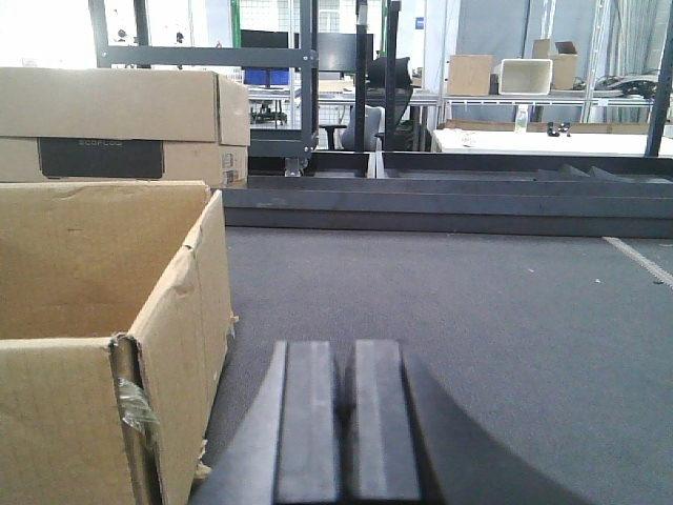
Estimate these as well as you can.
Input: How far back from the lens is the surface at <492, 273>?
Output: 82.7 centimeters
Input: For the open-topped carton @ <105, 317> and the surface at <18, 381>, whose distance to the camera is larger?
Output: the open-topped carton @ <105, 317>
Input: Estimate depth: the surface at <83, 284>.
Output: 57.1 centimeters
Input: The surface at <113, 477> vs the surface at <222, 127>, which is nearer the lens?
Output: the surface at <113, 477>
Input: Give the depth of the surface at <52, 193> relative to the camera.
Output: 53.3 centimeters
